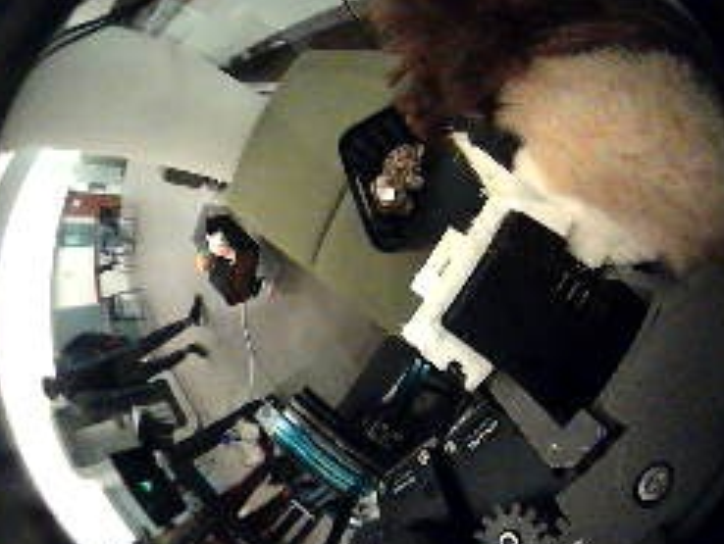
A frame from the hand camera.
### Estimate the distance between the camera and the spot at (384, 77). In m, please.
0.55

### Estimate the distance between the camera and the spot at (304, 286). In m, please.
1.33

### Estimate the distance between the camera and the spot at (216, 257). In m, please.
1.28

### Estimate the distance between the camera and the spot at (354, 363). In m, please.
1.20

